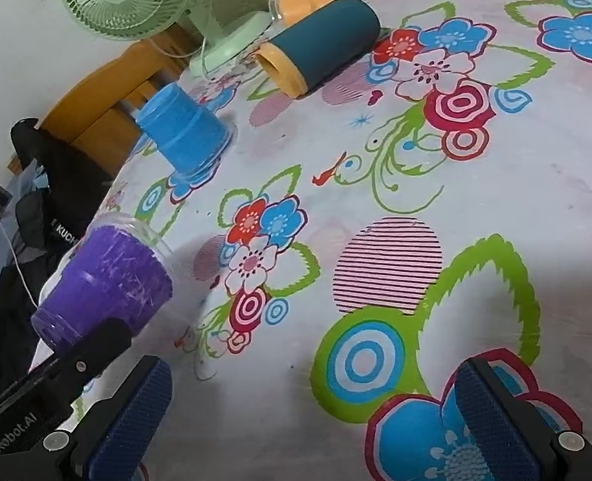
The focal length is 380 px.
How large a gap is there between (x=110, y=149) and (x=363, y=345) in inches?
41.14

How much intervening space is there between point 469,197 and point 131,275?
18.0 cm

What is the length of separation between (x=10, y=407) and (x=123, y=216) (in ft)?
1.12

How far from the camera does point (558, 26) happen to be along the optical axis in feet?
0.69

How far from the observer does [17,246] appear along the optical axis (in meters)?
1.05

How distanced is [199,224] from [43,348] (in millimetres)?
270

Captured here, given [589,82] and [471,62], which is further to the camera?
[471,62]

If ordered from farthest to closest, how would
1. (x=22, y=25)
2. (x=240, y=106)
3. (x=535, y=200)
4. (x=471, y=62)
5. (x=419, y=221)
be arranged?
(x=22, y=25) > (x=240, y=106) > (x=471, y=62) > (x=419, y=221) > (x=535, y=200)

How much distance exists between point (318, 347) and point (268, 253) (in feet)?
0.26

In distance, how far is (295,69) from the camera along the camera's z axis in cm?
30.3

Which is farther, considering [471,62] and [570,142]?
[471,62]

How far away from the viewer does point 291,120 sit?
1.053 ft

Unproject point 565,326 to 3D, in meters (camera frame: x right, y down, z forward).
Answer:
(0.107, 0.033, 0.121)

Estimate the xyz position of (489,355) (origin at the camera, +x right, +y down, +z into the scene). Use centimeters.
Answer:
(7.7, 4.6, 13.4)

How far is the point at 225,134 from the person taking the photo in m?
0.35

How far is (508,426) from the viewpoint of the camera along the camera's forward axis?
72mm

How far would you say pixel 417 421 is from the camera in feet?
0.44

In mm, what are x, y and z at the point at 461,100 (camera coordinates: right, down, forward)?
(107, -93, 222)

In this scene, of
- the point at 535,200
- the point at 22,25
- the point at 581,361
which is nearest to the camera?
the point at 581,361

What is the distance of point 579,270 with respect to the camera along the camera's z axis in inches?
5.05

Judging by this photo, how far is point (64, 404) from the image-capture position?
0.13 m

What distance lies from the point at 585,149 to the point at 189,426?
0.876ft

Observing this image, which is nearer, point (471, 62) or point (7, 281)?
point (471, 62)
